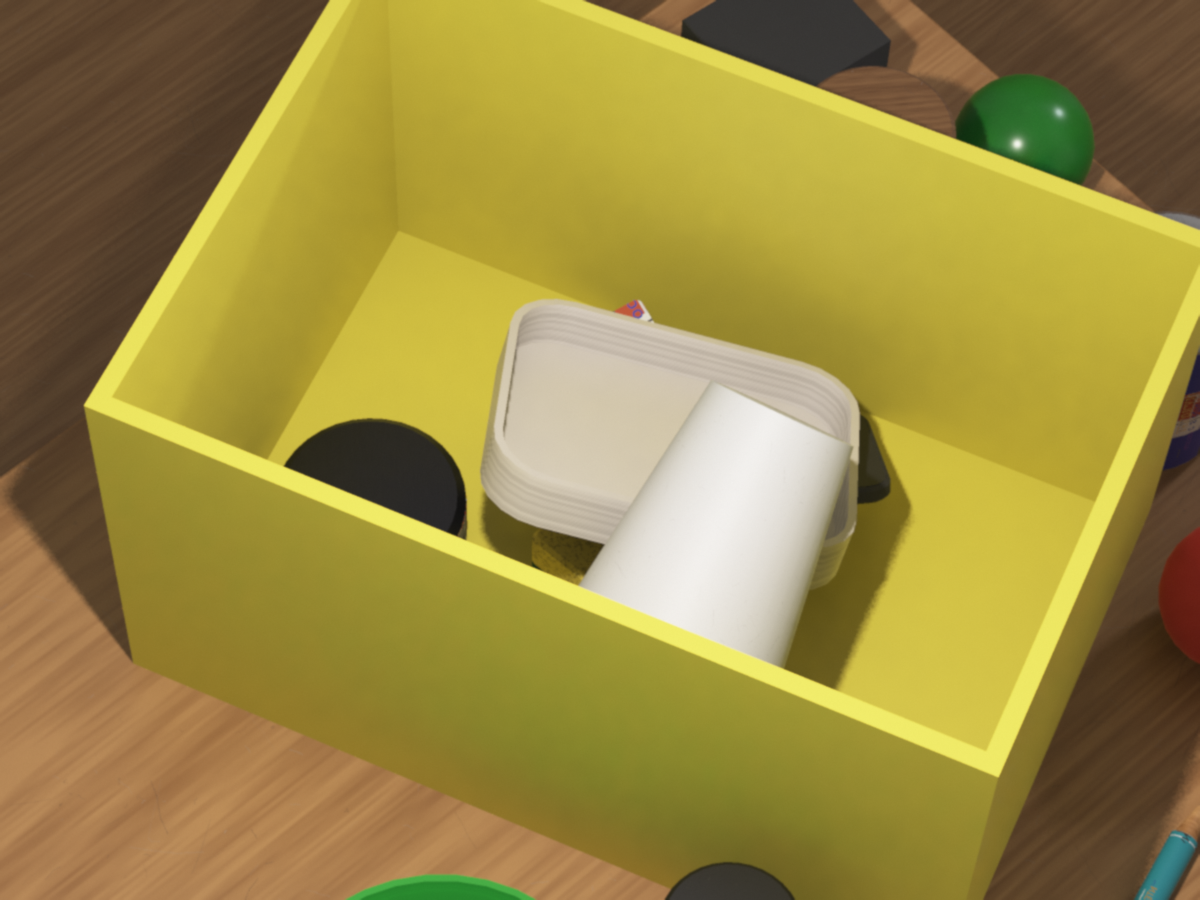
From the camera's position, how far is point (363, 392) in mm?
1708

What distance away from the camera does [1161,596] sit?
1.63 metres

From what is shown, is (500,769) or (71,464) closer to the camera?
(500,769)

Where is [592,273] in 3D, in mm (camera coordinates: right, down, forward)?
(-3, -81, 1711)

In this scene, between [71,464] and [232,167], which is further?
[71,464]

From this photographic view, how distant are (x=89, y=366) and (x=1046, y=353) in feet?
3.60

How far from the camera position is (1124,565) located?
5.446 ft

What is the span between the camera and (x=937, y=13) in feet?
8.95

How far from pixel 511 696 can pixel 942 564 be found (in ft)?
0.84

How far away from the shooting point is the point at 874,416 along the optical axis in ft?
5.60

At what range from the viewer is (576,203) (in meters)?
1.67

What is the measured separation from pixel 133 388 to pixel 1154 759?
1.571ft

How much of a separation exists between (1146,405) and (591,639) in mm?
237

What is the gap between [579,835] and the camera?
1585mm

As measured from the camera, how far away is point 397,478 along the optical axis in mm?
1646

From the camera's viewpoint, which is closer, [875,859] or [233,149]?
[875,859]

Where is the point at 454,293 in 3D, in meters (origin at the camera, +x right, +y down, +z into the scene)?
(-0.068, -0.073, 1.736)
